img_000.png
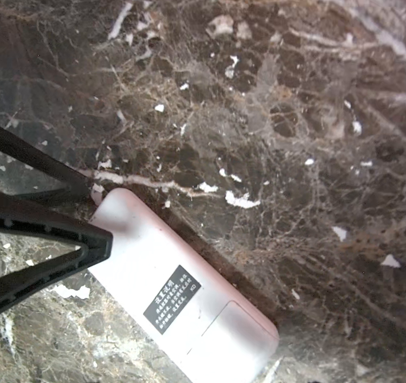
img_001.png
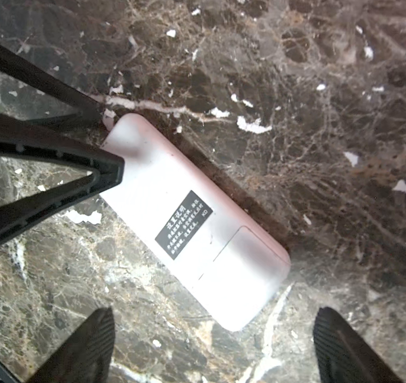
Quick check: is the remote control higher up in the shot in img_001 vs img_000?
yes

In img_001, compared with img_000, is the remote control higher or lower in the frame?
higher

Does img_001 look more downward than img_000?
yes

